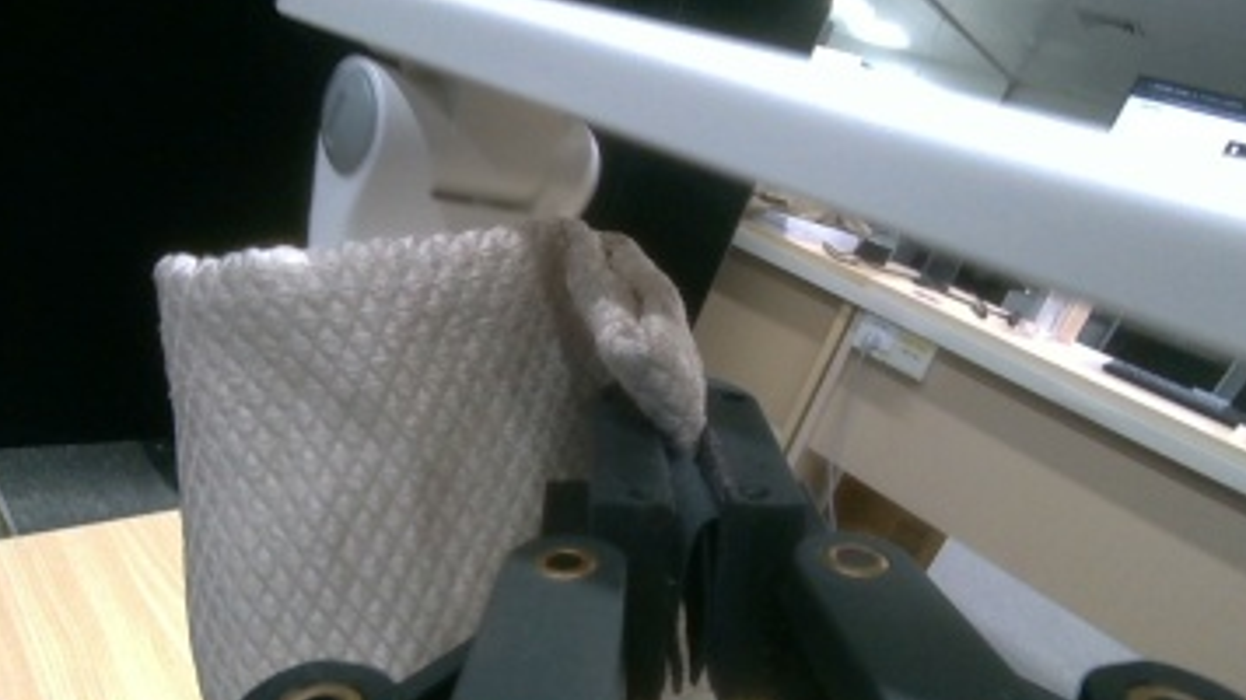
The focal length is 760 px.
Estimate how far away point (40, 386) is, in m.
1.03
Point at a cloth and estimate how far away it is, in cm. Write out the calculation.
Position in the image: (390, 365)
Edge pixels: (183, 489), (695, 438)
Size in the image = √((695 − 183)² + (489 − 438)²) = 515 px
Physical size ≈ 6.2 cm
Depth = focal length × physical size / size in the image = 760 × 6.2 / 515 = 9.1 cm
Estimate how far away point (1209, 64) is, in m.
3.44
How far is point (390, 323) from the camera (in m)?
0.09
